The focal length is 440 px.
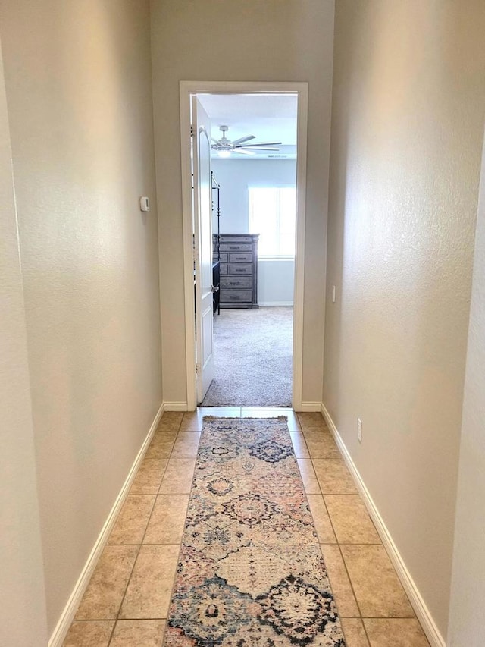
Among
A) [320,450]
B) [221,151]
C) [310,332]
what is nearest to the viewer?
[320,450]

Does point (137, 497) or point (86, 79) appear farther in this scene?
point (137, 497)

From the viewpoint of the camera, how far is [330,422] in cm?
314

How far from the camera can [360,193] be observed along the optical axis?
237 cm

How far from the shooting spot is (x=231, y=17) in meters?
2.98

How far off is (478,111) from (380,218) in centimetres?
85

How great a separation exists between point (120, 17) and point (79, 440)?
2109 mm

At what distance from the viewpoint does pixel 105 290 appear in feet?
6.57

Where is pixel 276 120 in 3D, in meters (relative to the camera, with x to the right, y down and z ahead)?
(0.41, -2.49, 5.46)

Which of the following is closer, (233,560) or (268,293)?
(233,560)

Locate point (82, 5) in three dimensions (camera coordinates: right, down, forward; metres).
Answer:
(-0.62, -1.24, 1.73)

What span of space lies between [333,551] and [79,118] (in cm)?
203

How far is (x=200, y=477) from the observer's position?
251 cm

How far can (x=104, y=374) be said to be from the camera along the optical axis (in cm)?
200

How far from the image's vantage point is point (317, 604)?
162 centimetres

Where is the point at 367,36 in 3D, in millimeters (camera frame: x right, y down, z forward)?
(629, -1437, 2230)

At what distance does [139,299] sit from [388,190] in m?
1.53

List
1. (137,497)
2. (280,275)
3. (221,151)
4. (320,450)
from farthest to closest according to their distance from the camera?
(280,275), (221,151), (320,450), (137,497)

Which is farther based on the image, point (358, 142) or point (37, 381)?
point (358, 142)

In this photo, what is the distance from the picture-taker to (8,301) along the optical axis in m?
0.87

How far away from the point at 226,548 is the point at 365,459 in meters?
0.83

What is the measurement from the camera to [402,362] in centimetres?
173

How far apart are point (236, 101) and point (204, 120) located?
1095mm
